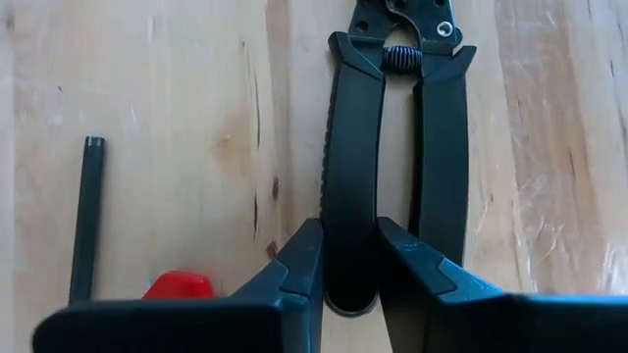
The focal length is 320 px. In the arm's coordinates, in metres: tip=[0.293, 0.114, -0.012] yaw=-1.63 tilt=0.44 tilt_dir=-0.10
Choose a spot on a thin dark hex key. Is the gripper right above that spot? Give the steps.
Thin dark hex key: pixel (88, 215)
Spot straight below the gripper: (350, 231)
Gap right in the picture ≈ -0.087 m
Gap up in the picture ≈ 0.006 m
Picture right, in the arm's axes = (cos(yaw), sin(yaw)) = (cos(-1.63), sin(-1.63)) = (-0.059, -0.998)
Picture up, in the arm's axes = (-sin(yaw), cos(yaw)) = (0.998, -0.059)
Move = gap right · picture right + gap up · picture up = -0.087 · (-0.059, -0.998) + 0.006 · (0.998, -0.059) = (0.011, 0.086) m
Goal = tip + move = (0.293, 0.114) + (0.011, 0.086) = (0.304, 0.200) m
Length of the move = √(0.011² + 0.086²) = 0.087 m
Lined up (within 0.02 m)? 0.087 ≥ 0.02, so no
